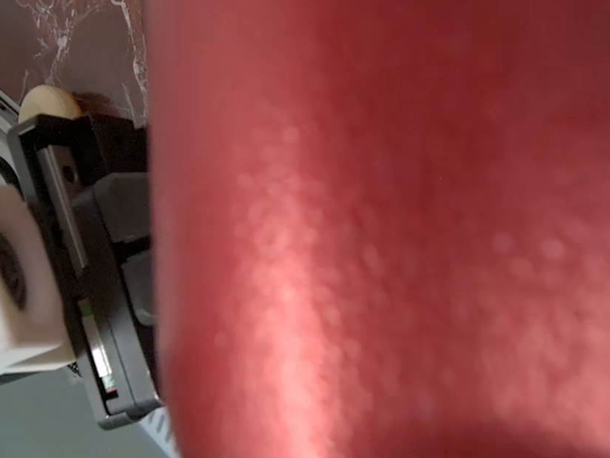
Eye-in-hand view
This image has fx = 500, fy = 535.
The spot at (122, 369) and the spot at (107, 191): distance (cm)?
The spot at (122, 369) and the spot at (107, 191) are 5.3 cm apart.
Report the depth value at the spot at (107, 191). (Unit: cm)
The camera is separated from the spot at (107, 191) by 15.7 cm.
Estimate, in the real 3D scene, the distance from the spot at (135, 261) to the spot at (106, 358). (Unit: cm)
The estimated distance from the spot at (106, 358) to the spot at (135, 261) is 3.1 cm.
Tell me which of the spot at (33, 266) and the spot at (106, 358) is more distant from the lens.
Of the spot at (33, 266) and the spot at (106, 358), the more distant from the viewpoint is the spot at (106, 358).
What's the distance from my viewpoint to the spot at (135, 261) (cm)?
The spot at (135, 261) has a depth from the camera of 15.9 cm.
